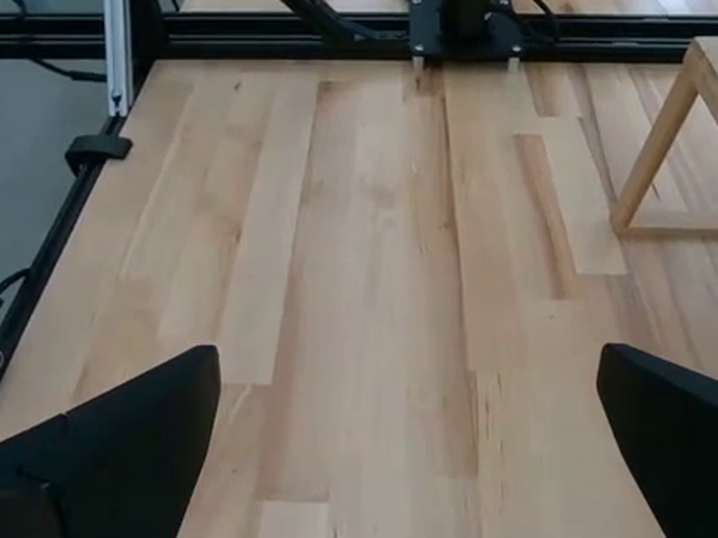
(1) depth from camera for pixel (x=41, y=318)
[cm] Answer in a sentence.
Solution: Pixel (x=41, y=318) sits 42.7cm from the camera.
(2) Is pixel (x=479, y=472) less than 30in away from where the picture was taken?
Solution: Yes
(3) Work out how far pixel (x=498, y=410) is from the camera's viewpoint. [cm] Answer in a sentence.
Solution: The camera is separated from pixel (x=498, y=410) by 37.3cm.
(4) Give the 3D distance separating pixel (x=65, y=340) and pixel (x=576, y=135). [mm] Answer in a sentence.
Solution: In the real scene, pixel (x=65, y=340) and pixel (x=576, y=135) are separated by 495mm, point to point.
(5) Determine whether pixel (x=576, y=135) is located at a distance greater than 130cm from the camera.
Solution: No
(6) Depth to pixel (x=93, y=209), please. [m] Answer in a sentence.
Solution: The z-distance from the camera to pixel (x=93, y=209) is 0.501m.
